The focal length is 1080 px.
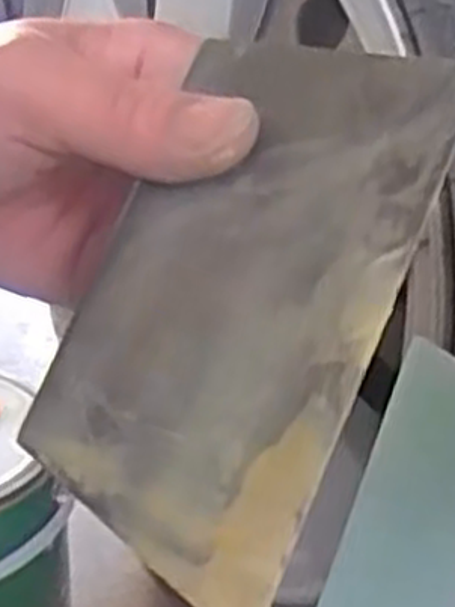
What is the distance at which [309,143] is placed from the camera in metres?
0.25

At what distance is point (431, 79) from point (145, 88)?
0.219 ft

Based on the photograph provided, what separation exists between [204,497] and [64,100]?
0.10m

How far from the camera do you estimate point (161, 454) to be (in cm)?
23.2

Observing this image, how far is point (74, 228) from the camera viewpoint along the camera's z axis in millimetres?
308

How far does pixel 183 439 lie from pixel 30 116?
0.09 m

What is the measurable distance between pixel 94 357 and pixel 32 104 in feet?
0.20

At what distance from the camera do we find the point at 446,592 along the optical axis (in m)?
0.41

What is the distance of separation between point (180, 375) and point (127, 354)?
15 millimetres

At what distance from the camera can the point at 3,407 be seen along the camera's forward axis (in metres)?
0.69

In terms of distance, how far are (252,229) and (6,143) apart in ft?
0.21

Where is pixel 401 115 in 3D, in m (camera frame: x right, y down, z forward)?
(0.038, -0.041, 0.241)

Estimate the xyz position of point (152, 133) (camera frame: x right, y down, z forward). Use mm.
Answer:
(-17, -39, 249)

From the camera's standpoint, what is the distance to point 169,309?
0.25 meters

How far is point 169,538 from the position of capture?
0.726ft

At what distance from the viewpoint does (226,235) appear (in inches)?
9.77

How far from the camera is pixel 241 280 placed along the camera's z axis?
0.24 m

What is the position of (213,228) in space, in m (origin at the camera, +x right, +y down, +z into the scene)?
(-0.003, -0.017, 0.251)
